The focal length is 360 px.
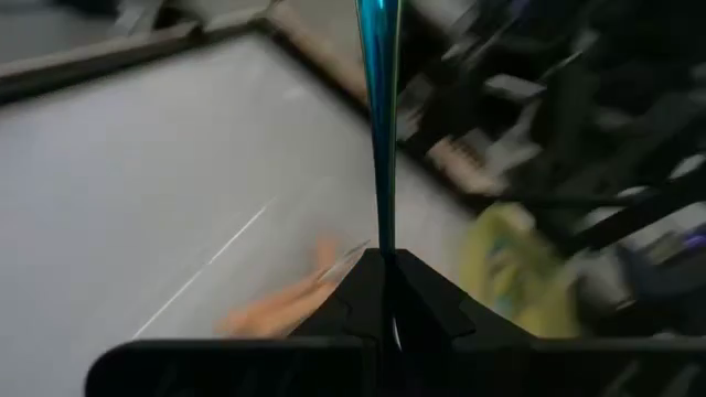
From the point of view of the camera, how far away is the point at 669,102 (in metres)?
0.22

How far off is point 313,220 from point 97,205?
0.22m

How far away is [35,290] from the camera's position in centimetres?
25.0

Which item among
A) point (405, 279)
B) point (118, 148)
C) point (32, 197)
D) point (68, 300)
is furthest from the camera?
point (118, 148)

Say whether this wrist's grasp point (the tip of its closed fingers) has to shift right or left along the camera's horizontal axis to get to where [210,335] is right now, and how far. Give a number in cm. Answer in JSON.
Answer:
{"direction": "left", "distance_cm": 13.3}

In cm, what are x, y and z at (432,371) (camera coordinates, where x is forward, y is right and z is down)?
(6.7, 1.4, 3.2)

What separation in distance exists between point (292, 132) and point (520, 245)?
491 mm

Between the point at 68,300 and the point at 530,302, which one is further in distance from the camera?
the point at 530,302

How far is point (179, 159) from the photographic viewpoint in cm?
37.8

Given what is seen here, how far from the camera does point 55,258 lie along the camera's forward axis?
26.7 centimetres

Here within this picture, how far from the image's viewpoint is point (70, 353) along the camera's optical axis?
0.24 meters

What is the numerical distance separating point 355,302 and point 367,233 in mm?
410

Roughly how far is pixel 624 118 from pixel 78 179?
0.43 metres

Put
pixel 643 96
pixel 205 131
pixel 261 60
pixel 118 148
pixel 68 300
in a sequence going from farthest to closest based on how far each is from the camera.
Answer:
pixel 261 60 → pixel 205 131 → pixel 118 148 → pixel 68 300 → pixel 643 96

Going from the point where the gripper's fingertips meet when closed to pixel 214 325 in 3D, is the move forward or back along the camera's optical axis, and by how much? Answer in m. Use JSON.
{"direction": "forward", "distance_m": 0.194}

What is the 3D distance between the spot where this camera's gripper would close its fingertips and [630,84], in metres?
0.22

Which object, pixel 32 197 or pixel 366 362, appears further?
pixel 32 197

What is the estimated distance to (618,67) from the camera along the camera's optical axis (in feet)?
0.74

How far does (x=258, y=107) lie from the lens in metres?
0.50

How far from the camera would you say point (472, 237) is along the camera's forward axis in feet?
2.06

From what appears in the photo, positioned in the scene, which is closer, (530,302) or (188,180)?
(188,180)

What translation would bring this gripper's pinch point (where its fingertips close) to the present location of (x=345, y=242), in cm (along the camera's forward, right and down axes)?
(33.6, -2.3, 3.1)

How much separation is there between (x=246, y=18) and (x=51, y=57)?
0.32 metres

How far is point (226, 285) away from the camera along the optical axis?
33.0 cm

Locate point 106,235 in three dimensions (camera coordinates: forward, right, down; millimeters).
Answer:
(296, -209, 28)

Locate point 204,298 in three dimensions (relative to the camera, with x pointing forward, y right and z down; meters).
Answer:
(0.312, -0.133, 0.084)

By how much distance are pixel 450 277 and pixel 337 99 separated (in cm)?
36.0
